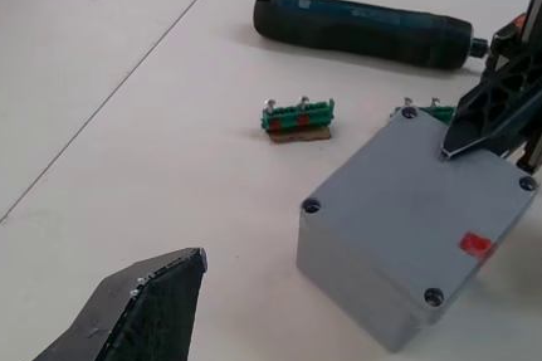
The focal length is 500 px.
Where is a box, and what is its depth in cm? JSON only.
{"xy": [411, 234], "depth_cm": 19.8}
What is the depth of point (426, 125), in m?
0.227
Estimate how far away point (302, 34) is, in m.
0.380
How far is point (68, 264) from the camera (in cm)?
24.6
